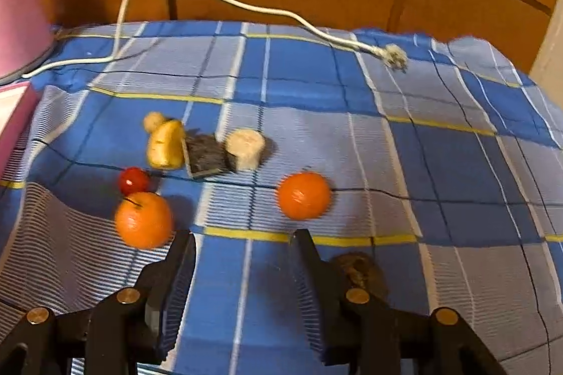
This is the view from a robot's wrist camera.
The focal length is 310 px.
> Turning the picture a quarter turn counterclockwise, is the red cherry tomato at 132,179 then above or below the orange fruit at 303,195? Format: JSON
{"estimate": "below"}
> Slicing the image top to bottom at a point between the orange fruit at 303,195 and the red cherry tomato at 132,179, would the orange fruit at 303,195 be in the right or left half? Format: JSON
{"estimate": "right"}
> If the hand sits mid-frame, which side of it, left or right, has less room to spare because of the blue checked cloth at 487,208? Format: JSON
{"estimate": "right"}
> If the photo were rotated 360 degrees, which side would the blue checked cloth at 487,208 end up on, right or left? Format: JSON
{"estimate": "right"}
